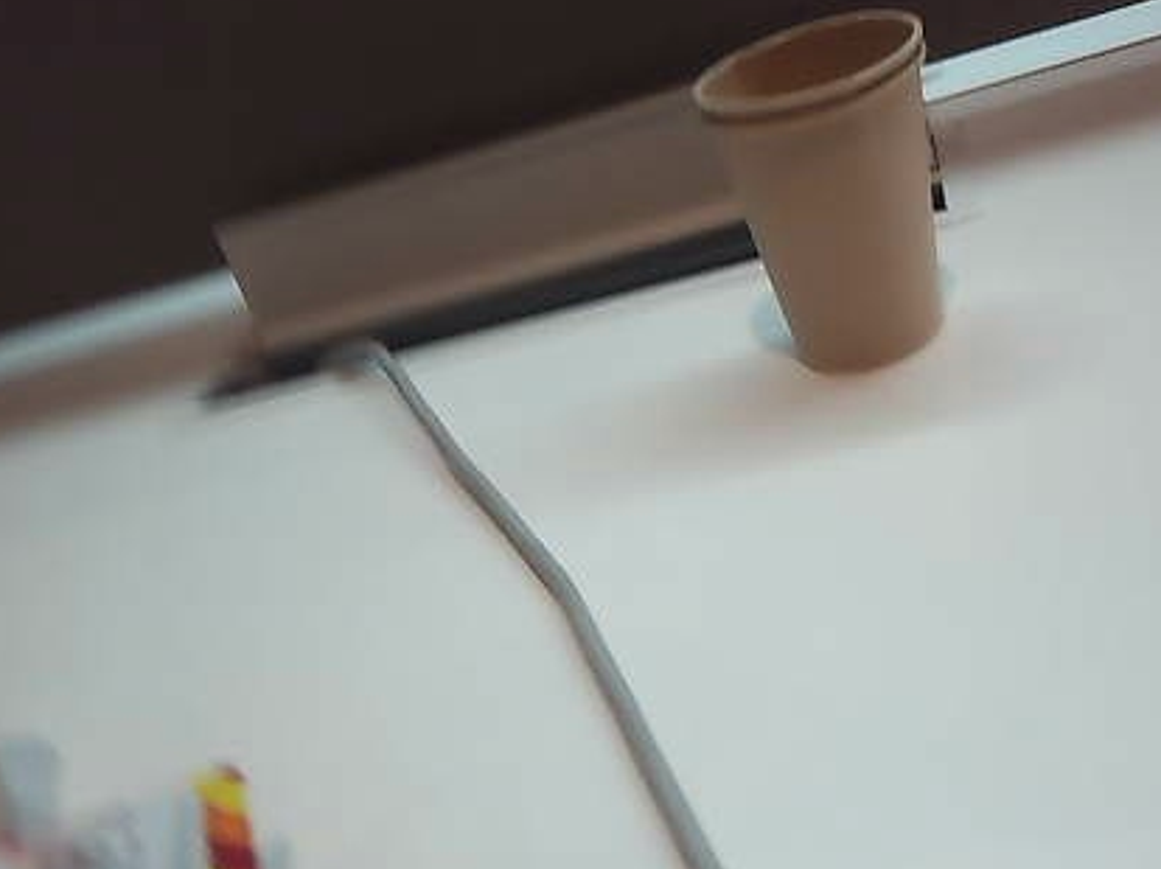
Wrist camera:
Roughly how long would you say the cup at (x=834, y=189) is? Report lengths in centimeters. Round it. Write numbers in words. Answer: Twelve centimetres.
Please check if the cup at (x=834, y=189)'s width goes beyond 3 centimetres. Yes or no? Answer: Yes.
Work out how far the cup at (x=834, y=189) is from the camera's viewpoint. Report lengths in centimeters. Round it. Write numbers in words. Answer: Forty centimetres.
